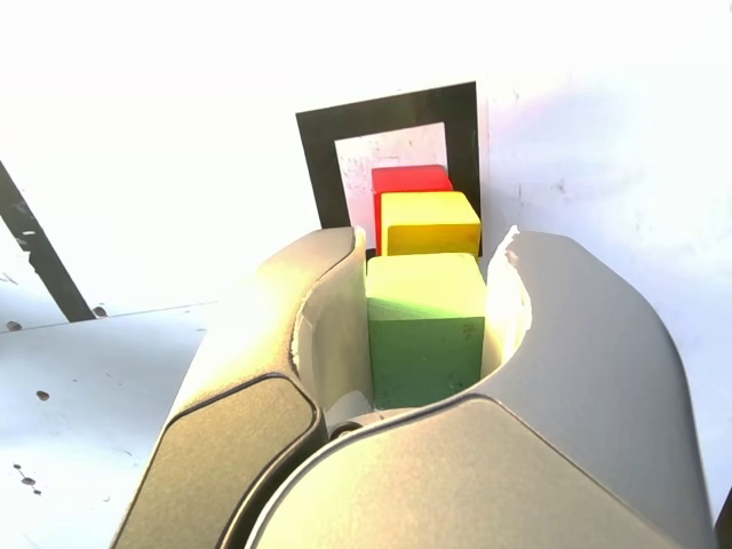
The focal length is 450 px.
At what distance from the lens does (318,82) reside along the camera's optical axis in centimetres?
23.3

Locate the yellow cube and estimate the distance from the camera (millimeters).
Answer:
[429, 223], 181 millimeters

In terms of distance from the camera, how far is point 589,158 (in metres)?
0.26

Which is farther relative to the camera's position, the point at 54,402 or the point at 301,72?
the point at 54,402

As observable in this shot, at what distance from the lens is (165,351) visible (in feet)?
1.06

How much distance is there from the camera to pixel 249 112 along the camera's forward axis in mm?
240

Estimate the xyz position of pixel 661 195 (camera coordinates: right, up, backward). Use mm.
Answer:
(181, 49, -267)

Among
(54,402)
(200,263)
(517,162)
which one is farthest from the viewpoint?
(54,402)

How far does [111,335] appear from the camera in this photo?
31.6cm

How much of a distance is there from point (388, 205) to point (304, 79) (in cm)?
8.7

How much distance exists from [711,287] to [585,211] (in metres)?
0.12

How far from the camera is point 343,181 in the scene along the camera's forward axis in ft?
0.86

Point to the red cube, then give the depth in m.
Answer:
(411, 178), 0.235 m

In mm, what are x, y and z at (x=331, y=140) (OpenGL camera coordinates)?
(-18, 75, -249)

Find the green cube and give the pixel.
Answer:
(426, 326)

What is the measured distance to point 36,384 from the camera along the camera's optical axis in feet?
1.11

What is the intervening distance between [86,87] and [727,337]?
446 mm

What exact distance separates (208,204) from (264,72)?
0.274 feet

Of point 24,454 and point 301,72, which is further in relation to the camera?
point 24,454

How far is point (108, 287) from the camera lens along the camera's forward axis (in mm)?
296
